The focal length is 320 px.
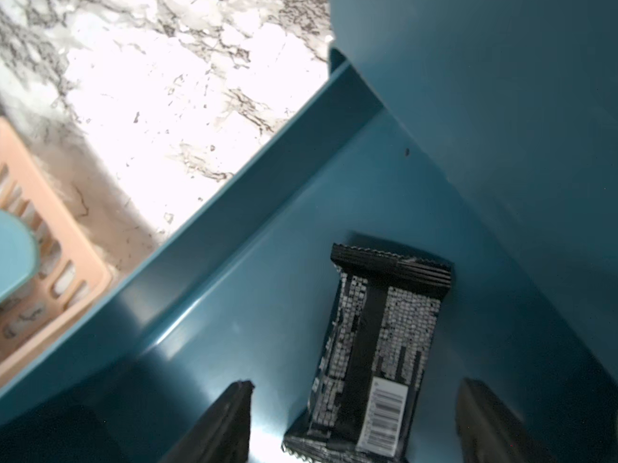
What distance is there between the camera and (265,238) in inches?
6.02

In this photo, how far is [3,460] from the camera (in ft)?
0.379

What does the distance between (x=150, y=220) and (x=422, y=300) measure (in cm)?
13.0

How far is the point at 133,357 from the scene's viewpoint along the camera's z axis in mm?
150

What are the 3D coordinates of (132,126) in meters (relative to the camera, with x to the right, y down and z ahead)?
(-0.087, -0.049, 0.170)

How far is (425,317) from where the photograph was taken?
0.413 ft

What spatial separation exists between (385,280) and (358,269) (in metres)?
0.012

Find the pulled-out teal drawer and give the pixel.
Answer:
(264, 186)

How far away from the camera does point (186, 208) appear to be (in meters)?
0.162

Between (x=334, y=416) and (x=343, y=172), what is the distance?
0.325ft

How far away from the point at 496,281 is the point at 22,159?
212 millimetres

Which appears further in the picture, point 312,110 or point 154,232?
point 154,232

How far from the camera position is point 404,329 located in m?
0.126

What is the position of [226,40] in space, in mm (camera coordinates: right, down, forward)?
(-43, -95, 174)

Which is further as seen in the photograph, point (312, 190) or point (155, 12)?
point (155, 12)

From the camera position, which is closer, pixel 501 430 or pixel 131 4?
pixel 501 430

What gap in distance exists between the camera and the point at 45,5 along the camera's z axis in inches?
7.24

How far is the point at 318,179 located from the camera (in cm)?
15.4
